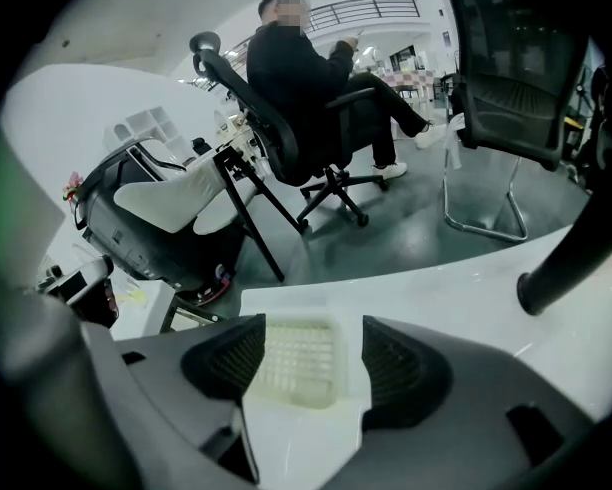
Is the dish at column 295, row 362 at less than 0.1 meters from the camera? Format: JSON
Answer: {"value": false}
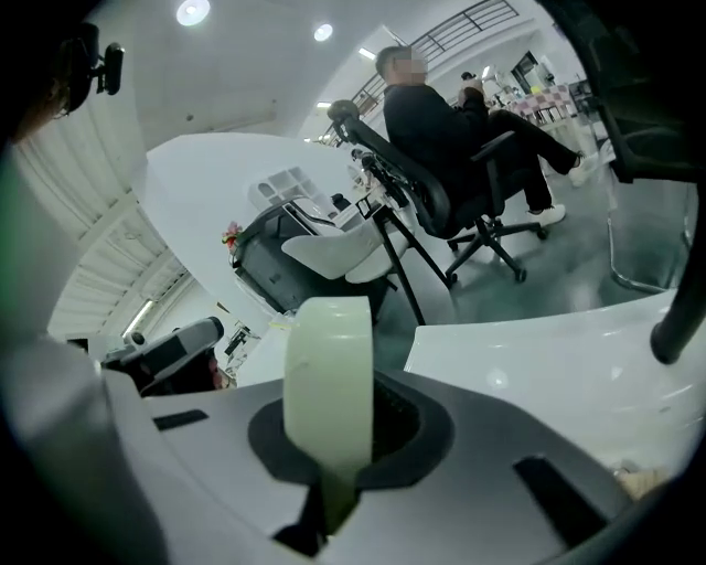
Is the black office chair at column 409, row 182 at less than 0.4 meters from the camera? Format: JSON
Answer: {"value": false}
